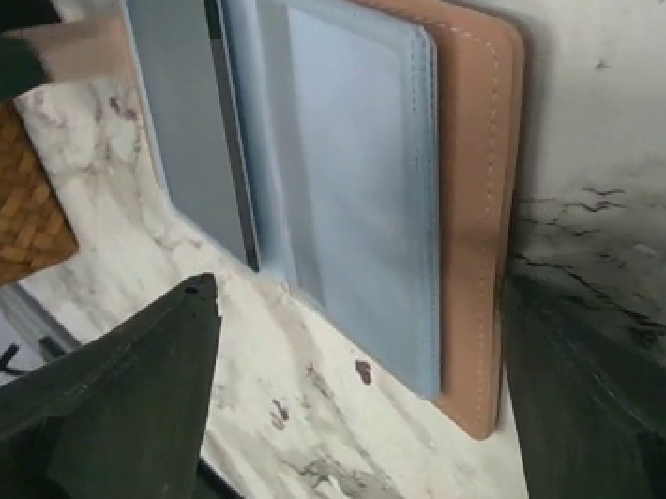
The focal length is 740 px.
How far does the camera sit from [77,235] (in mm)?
434

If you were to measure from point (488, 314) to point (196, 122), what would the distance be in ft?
0.34

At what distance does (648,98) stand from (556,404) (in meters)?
0.05

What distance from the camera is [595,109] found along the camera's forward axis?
0.12 m

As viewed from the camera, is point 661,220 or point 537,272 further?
point 537,272

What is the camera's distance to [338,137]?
0.520 ft

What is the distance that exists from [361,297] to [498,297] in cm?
4.2

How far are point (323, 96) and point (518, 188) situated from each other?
0.154ft

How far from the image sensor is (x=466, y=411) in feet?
0.57

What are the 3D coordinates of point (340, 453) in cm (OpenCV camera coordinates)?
(0.3, 7.0, 26.2)

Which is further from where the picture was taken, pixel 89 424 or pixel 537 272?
pixel 537 272

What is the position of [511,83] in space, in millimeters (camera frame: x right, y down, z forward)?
(30, -28, 120)

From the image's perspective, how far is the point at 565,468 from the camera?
91 millimetres

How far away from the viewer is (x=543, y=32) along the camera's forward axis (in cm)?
11.7

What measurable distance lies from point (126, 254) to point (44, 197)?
0.302ft

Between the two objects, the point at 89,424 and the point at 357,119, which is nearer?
the point at 89,424

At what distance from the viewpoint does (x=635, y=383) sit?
0.09 meters

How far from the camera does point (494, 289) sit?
5.75 inches

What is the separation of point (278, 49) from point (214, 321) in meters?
0.06

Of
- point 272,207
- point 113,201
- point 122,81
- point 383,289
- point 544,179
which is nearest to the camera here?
point 544,179

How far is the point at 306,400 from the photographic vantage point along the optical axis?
265 millimetres

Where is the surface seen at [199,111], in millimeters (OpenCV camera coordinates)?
(-36, -38, 203)

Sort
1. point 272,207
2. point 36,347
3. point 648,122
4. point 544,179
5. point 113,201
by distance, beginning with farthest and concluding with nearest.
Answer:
point 36,347
point 113,201
point 272,207
point 544,179
point 648,122
